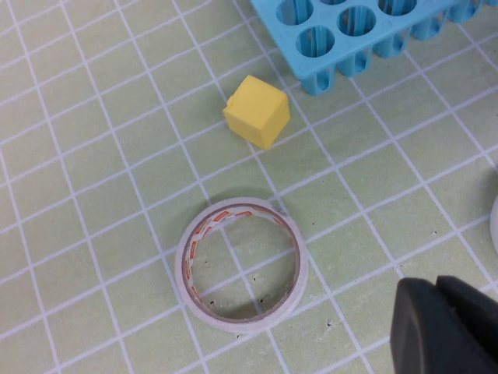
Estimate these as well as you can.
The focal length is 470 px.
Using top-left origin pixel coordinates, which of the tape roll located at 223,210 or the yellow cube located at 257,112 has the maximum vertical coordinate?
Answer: The tape roll
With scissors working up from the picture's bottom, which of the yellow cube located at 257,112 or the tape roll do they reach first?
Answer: The tape roll
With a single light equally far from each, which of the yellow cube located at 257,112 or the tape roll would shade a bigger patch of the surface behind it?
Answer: The tape roll
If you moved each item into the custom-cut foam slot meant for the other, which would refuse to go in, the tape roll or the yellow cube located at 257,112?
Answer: The tape roll
